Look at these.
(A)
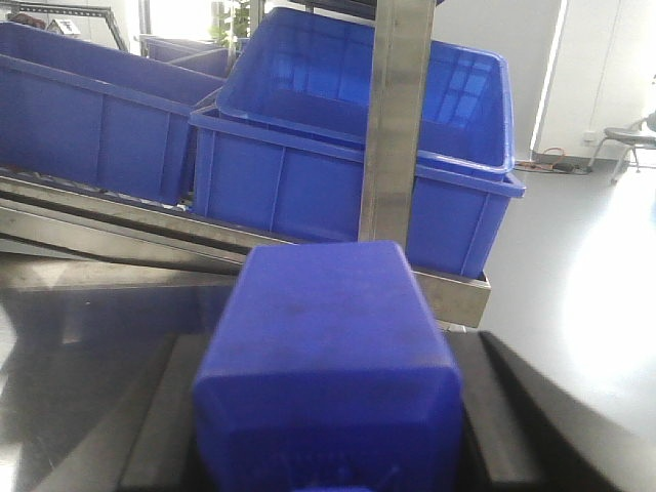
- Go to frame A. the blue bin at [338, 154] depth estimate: 68.3 centimetres
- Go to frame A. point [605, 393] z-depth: 153.8 centimetres
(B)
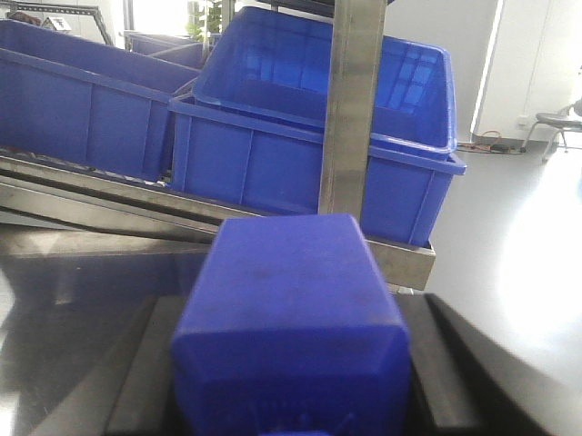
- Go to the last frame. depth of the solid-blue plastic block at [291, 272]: 9.0 centimetres
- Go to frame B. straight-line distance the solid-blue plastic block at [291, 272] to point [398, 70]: 86.5 centimetres
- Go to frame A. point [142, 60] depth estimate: 93.9 centimetres
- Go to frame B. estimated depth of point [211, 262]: 9.6 centimetres
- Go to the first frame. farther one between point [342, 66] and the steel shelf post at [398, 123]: Point [342, 66]
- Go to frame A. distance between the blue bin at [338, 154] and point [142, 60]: 48.3 centimetres
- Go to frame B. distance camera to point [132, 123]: 75.7 centimetres
